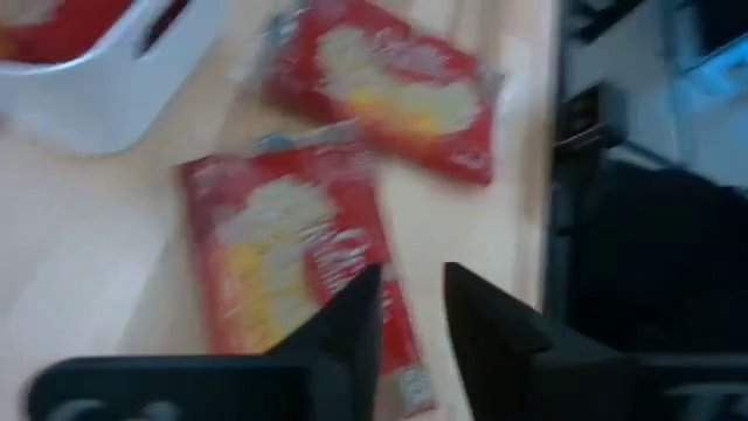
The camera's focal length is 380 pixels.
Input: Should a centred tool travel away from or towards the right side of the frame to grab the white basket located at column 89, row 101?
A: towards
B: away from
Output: B
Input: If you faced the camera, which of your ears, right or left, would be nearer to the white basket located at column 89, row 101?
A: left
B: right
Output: B
